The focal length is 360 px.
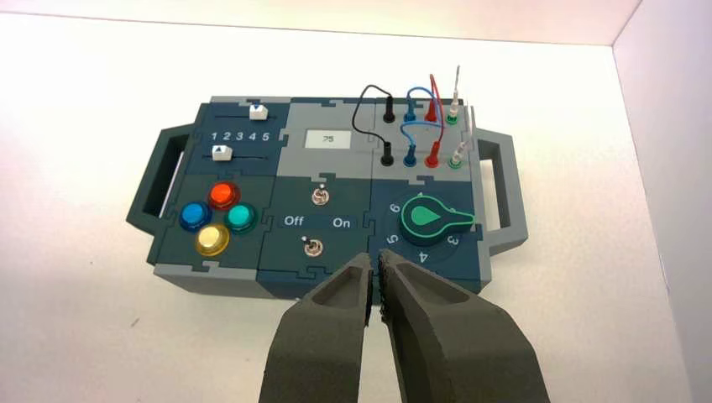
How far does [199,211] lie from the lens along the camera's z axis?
1.157 feet

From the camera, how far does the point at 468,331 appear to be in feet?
0.249

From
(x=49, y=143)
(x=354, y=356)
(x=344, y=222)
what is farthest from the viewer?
(x=49, y=143)

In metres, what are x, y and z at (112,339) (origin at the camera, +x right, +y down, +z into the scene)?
(-0.256, 0.146, 0.379)

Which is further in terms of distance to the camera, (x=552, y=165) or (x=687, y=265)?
(x=552, y=165)

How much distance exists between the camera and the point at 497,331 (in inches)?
2.96

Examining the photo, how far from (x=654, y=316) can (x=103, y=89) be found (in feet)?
2.489

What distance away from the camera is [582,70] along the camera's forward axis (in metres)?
0.521

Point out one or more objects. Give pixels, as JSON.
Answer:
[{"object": "white wire", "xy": [459, 153]}, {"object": "blue wire", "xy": [410, 153]}]

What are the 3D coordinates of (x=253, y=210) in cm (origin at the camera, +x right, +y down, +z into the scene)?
(-9.6, 0.7, 35.3)

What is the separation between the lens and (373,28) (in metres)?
0.548

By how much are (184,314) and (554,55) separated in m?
0.617

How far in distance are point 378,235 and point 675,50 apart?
1.368 ft

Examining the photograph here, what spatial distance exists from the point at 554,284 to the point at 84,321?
51.7cm

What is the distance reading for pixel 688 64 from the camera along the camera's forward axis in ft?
1.295

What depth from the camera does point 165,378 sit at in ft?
1.178

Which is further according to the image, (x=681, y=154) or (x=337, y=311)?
(x=681, y=154)

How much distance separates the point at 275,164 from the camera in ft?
1.256
